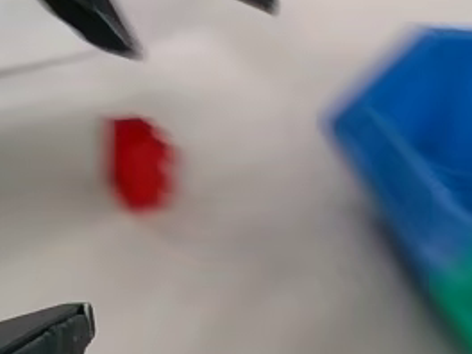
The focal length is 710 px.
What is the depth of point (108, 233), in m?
0.300
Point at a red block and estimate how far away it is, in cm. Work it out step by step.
Pixel: (138, 163)
Opposite edges: (141, 117), (141, 213)
Apparent size = 213 - 117 = 96 px
True size ≈ 4.1 cm
Distance from the camera = focal length × true size / apparent size = 710 × 4.1 / 96 = 30.3 cm
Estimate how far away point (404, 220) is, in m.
0.282
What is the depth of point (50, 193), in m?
0.314
